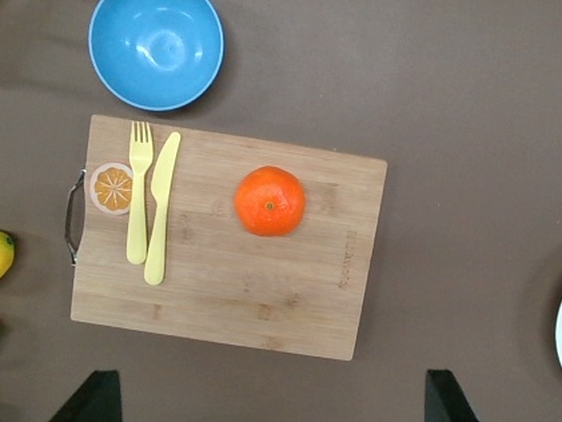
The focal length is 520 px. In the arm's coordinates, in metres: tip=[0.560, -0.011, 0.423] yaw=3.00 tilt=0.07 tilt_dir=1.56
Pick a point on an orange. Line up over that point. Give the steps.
Orange: at (268, 196)
Going straight down, the gripper lands at: (294, 190)
Gap right in the image: about -0.025 m
Gap up in the image: about -0.005 m
Image right, in the arm's axes = (cos(yaw), sin(yaw)) = (cos(3.00), sin(3.00)) = (-0.990, 0.141)
Image up, in the arm's axes = (-sin(yaw), cos(yaw)) = (-0.141, -0.990)
Move = gap right * image right + gap up * image up = -0.025 * (-0.990, 0.141) + (-0.005) * (-0.141, -0.990) = (0.025, 0.001) m
New position = tip + move = (0.560, -0.011) + (0.025, 0.001) = (0.585, -0.010) m
Length of the move = sqrt(0.025^2 + 0.001^2) = 0.025 m
Lined up to begin with (within 0.02 m)? 0.025 >= 0.02, so no
